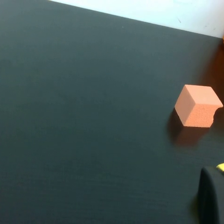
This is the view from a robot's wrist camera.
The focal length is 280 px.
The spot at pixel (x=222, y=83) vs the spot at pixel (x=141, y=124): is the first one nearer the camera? no
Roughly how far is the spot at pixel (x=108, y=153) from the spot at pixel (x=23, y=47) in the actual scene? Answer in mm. 215
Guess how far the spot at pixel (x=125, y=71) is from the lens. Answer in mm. 411
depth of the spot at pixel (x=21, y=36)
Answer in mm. 422
